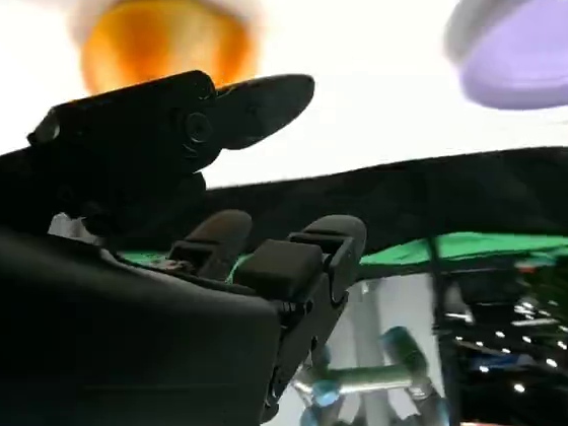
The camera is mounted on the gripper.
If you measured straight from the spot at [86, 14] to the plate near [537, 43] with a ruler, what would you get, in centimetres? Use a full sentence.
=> Going straight from the spot at [86, 14] to the plate near [537, 43] covers 28.3 cm.
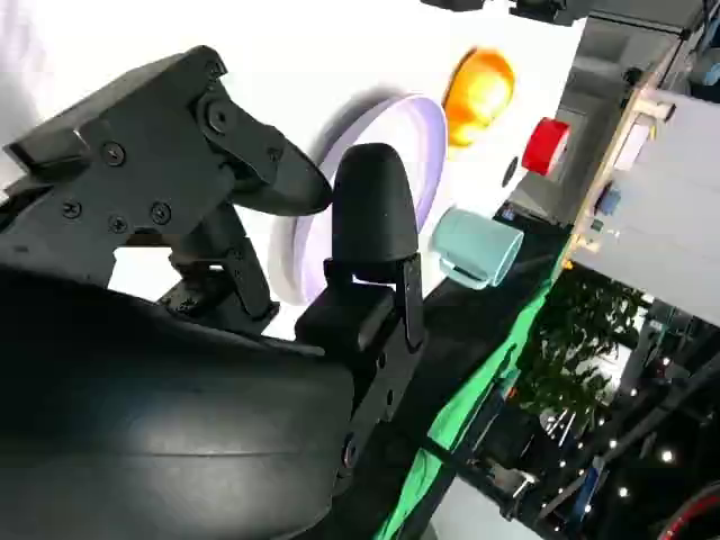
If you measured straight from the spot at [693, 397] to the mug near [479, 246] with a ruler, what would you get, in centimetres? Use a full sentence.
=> Going straight from the spot at [693, 397] to the mug near [479, 246] covers 434.3 cm.
